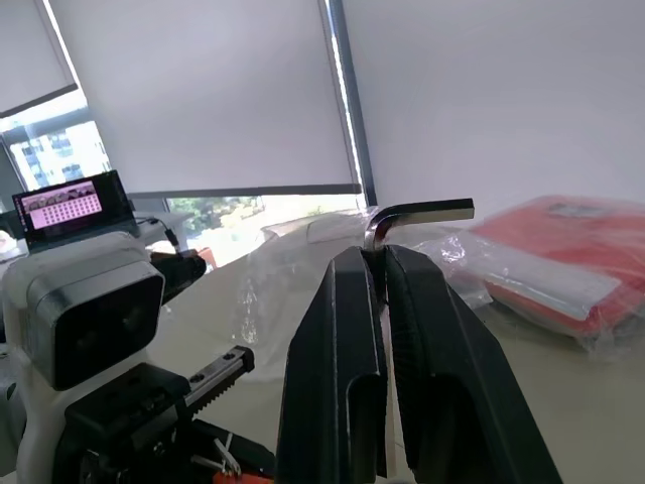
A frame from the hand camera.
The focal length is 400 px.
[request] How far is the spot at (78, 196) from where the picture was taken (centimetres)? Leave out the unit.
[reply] 121.4
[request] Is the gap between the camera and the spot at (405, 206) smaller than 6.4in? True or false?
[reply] true
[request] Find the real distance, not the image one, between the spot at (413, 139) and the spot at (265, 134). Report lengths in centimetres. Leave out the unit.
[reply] 41.4
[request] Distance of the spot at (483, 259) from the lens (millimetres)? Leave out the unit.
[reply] 389
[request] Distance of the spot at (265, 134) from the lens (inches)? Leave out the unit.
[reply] 41.7
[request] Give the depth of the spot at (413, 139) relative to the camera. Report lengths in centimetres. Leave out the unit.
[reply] 83.5
